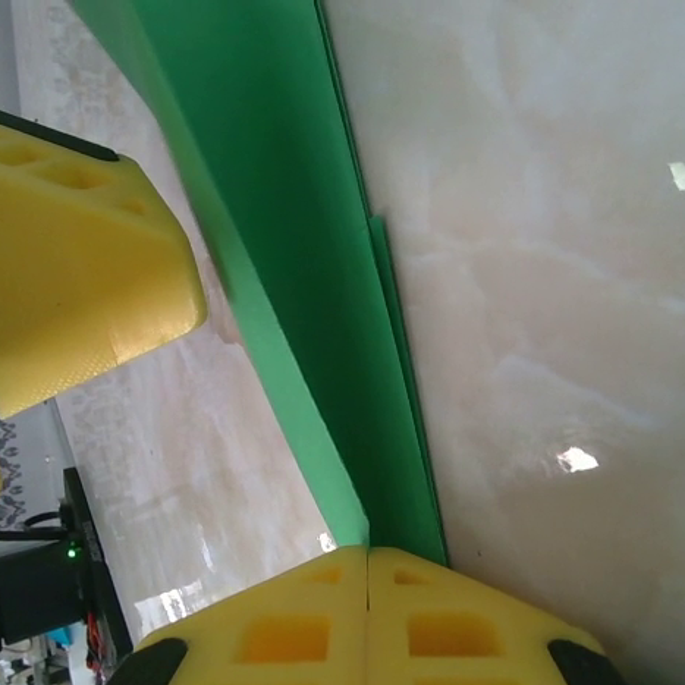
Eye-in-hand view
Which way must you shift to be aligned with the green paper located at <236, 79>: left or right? Left.
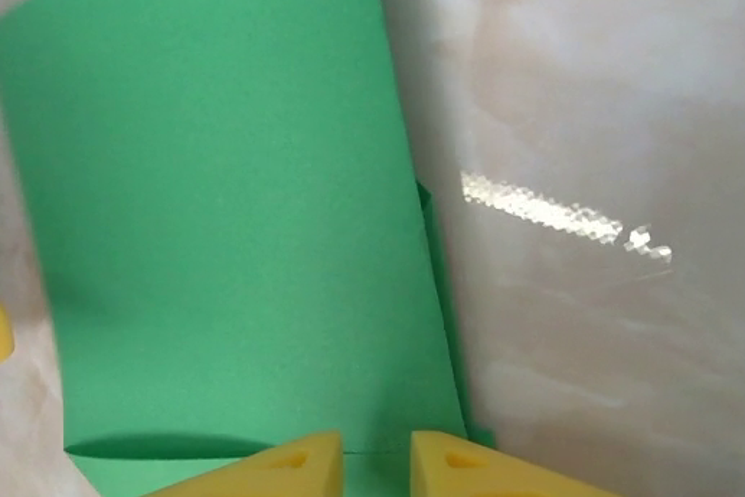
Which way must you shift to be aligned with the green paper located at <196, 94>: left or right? Left.
